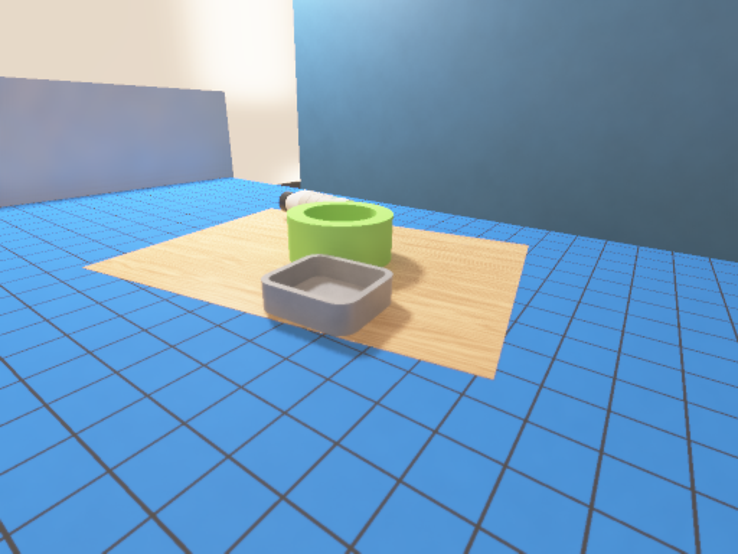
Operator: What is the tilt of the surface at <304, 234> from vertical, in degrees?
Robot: 0
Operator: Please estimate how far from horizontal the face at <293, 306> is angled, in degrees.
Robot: 90
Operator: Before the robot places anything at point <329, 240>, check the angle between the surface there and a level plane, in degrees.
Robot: 90
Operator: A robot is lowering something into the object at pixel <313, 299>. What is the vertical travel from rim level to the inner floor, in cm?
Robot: 2
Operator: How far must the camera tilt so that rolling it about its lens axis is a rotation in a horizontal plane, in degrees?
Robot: 67
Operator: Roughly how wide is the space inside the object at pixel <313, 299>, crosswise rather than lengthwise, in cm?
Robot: 7
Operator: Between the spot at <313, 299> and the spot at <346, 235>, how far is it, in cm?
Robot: 11
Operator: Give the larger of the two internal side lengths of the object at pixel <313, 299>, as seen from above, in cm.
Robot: 7
